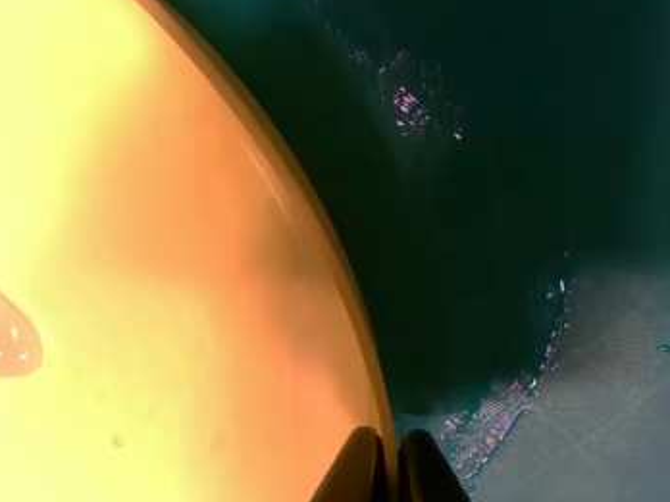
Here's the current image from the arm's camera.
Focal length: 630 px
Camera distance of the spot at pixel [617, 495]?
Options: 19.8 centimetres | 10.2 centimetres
10.2 centimetres
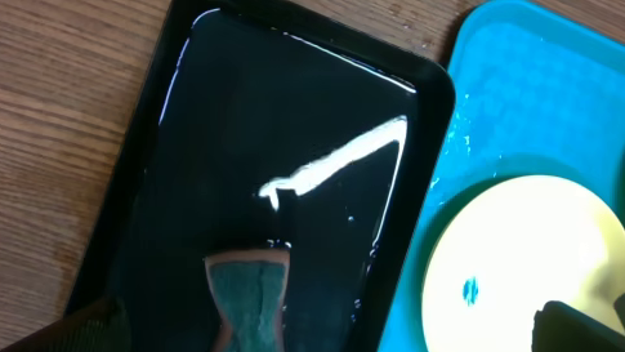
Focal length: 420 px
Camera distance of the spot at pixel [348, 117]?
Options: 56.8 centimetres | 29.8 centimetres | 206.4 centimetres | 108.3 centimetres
29.8 centimetres
